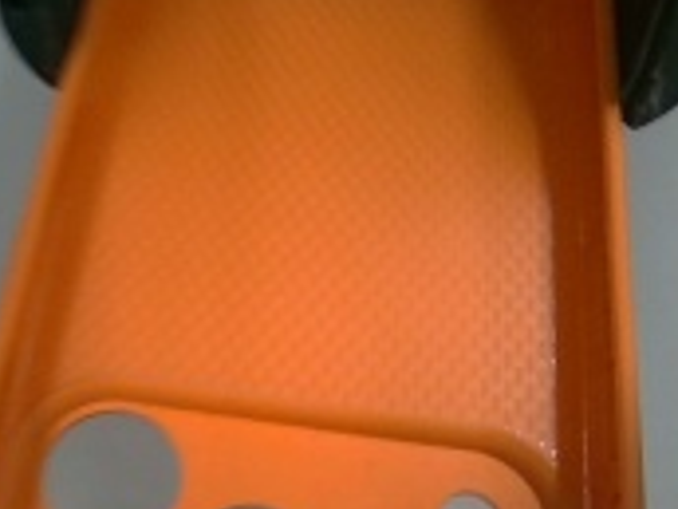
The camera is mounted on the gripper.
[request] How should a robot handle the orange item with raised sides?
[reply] Grip it gently by its outer side edges so that it doesn't bend or slip.
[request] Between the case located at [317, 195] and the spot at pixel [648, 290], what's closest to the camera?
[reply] The case located at [317, 195].
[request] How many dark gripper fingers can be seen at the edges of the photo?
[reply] Two dark gripper fingers can be seen, one on each side.
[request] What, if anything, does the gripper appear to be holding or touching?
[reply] The dark gripper fingers appear to be on either side of an orange, tray-like piece with raised edges.
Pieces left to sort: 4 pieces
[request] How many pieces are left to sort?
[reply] 4 pieces
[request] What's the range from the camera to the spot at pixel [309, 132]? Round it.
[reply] 0.13 meters.
